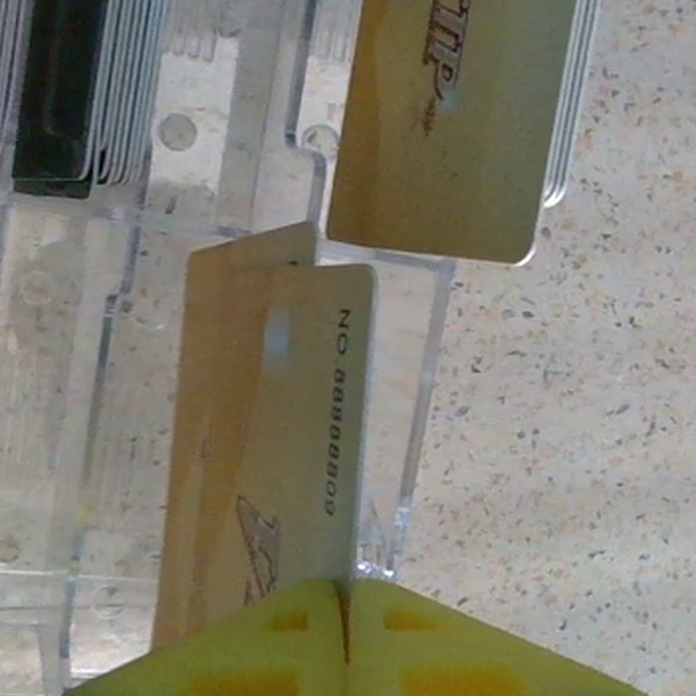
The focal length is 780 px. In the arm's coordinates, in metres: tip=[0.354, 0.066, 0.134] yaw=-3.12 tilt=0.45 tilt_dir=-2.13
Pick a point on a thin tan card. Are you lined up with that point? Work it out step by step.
Thin tan card: pixel (463, 78)
Where the gripper would land: (230, 422)
Gap right in the image ≈ 0.021 m
Gap up in the image ≈ 0.069 m
Image right, in the arm's axes = (cos(yaw), sin(yaw)) = (cos(-3.12), sin(-3.12)) = (-1.000, -0.022)
Image up, in the arm's axes = (-sin(yaw), cos(yaw)) = (0.022, -1.000)
Move = gap right * image right + gap up * image up = 0.021 * (-1.000, -0.022) + 0.069 * (0.022, -1.000) = (-0.019, -0.069) m
Goal = tip + move = (0.354, 0.066) + (-0.019, -0.069) = (0.335, -0.003) m
Length of the move = sqrt((-0.019)^2 + (-0.069)^2) = 0.072 m
Lined up (within 0.02 m)? 0.072 >= 0.02, so no
